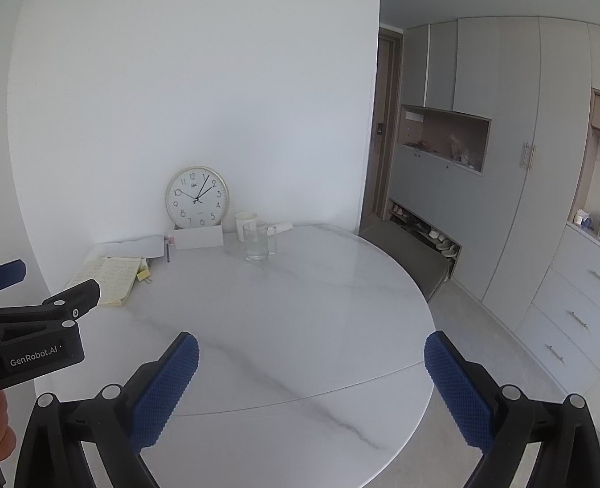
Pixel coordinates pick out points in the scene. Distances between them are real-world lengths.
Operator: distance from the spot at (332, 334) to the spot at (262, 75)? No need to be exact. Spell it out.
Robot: ninety-three centimetres
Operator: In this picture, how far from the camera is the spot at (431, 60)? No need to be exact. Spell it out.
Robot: one hundred ninety-two centimetres
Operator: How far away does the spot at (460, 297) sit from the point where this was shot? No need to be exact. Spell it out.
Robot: one hundred ninety-eight centimetres
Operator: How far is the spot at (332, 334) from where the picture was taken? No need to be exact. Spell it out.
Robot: sixty-seven centimetres
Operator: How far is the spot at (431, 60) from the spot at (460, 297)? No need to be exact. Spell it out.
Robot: two hundred sixteen centimetres
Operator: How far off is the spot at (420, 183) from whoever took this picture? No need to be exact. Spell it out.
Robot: two hundred fifty centimetres
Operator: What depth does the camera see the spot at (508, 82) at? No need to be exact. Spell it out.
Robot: one hundred twenty-six centimetres
